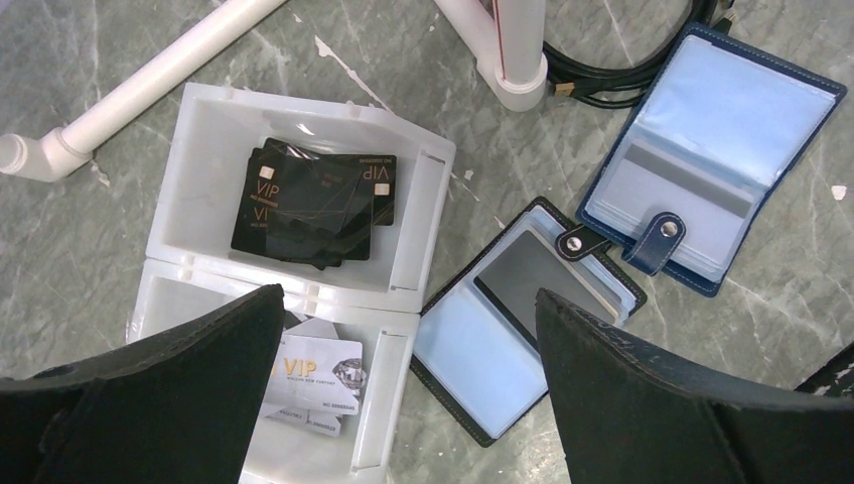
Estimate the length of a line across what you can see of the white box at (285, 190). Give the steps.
Real span ≈ 18.4 cm
Opposite edges: (167, 166), (438, 223)
Span in pixels = √((438 − 167)² + (223 − 166)²) = 277 px
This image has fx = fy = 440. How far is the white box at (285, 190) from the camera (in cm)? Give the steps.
Depth = focal length × real span ÷ span in pixels = 440 × 18.4 ÷ 277 = 29.2 cm
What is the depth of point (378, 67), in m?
0.349
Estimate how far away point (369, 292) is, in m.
0.273
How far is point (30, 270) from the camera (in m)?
0.399
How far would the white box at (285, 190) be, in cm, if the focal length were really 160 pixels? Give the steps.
Depth = focal length × real span ÷ span in pixels = 160 × 18.4 ÷ 277 = 10.6 cm
